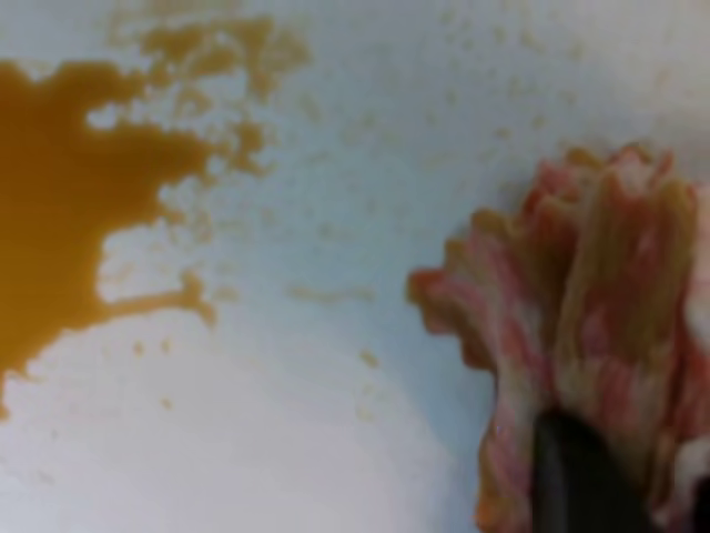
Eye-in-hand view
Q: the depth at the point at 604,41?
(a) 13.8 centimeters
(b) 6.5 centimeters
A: a
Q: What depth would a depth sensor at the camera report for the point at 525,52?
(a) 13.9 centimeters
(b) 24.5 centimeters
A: a
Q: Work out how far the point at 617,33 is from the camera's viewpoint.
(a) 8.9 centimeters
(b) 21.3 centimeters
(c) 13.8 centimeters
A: c
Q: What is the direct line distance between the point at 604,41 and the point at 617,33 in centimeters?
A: 0.3 centimeters
